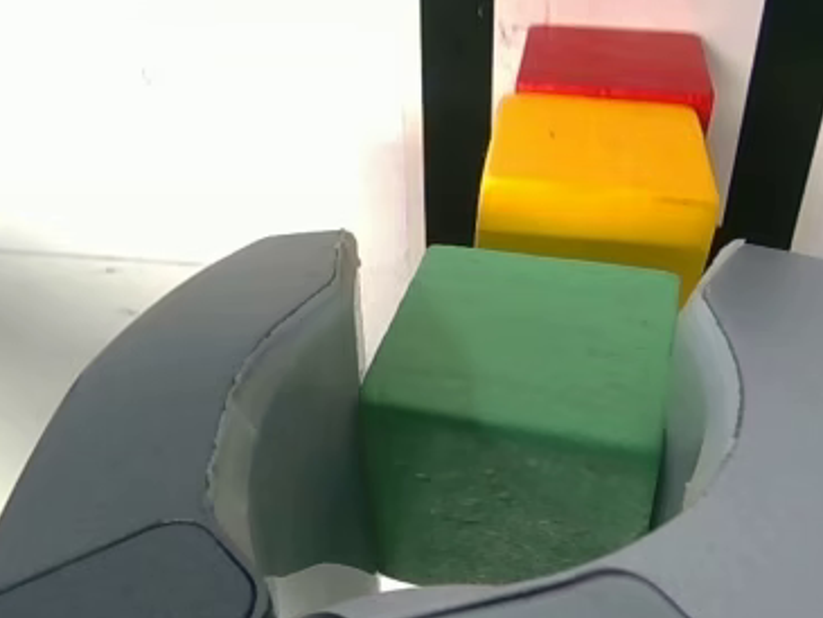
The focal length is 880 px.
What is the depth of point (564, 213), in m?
0.151
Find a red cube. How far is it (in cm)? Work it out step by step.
Position in the image: (591, 62)
Endpoints: (526, 46), (712, 85)
Size in the image = √((712 - 526)² + (85 - 46)²) = 190 px
Real size ≈ 4.2 cm
Distance = focal length × real size / size in the image = 880 × 4.2 / 190 = 19.5 cm
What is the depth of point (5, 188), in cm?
27.6
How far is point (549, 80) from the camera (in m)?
0.184
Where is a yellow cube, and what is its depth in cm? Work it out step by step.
Position in the image: (591, 179)
Endpoints: (487, 153), (715, 210)
Size in the image = √((715 - 487)² + (210 - 153)²) = 235 px
Real size ≈ 4.0 cm
Distance = focal length × real size / size in the image = 880 × 4.0 / 235 = 15.0 cm
